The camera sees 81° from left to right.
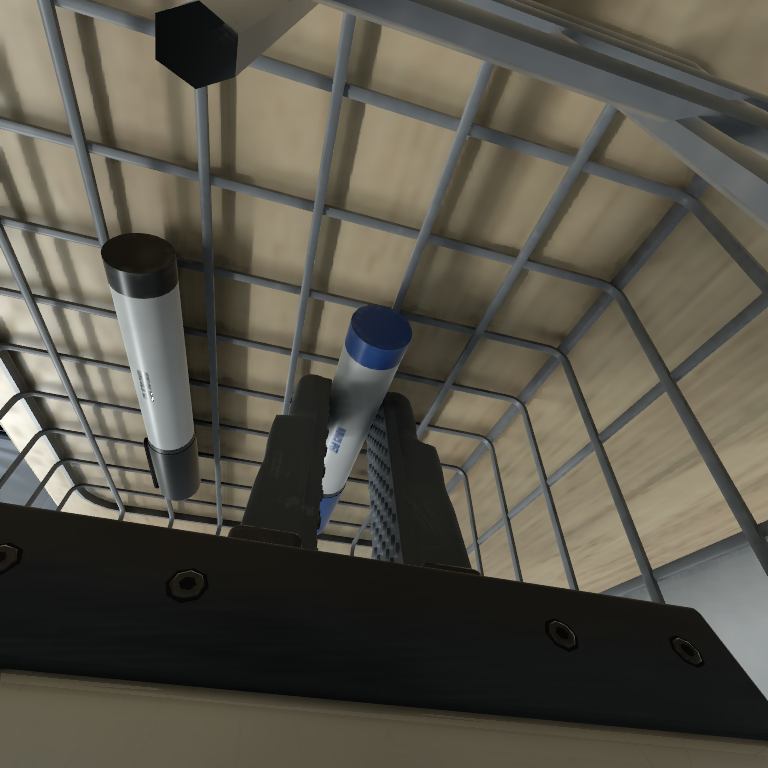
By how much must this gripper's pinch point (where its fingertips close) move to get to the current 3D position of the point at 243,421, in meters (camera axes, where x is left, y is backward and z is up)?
(0.050, -0.043, -0.008)

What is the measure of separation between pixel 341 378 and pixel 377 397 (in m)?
0.012

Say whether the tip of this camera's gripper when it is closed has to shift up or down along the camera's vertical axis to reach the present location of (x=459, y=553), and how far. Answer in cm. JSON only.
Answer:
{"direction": "down", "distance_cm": 2.5}

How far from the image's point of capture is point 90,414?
0.196 meters

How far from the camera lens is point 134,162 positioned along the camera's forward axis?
107mm

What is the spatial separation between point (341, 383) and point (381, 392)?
0.012 metres

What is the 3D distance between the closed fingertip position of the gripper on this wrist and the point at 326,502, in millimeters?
52

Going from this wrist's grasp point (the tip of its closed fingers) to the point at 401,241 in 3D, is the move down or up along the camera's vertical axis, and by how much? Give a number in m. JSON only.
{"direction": "up", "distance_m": 0.048}

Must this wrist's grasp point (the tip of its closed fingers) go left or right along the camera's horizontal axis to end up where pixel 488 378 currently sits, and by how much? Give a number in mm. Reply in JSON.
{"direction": "right", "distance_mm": 51}

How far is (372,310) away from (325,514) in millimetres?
107

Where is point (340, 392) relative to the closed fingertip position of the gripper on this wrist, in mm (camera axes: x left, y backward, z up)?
(1, 19, 6)

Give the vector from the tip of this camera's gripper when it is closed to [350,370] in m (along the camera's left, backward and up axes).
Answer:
(-0.002, 0.028, 0.012)

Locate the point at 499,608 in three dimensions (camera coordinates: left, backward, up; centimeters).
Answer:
(-1.6, -6.3, -3.2)

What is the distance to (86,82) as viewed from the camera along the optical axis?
0.321 feet

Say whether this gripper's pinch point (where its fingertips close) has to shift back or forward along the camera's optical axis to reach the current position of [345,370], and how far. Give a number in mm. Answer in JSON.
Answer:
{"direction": "back", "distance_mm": 26}

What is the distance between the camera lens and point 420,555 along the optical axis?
0.086 meters

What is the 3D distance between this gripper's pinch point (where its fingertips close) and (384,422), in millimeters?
24

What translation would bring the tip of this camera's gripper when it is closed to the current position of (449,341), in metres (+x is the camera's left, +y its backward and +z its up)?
(-0.034, -0.001, 0.023)

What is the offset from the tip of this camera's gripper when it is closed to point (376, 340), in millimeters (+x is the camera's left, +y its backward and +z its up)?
(-10, 36, 20)

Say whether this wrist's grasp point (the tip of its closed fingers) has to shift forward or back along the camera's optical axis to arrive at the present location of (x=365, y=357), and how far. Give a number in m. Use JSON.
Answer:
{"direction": "back", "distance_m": 0.034}
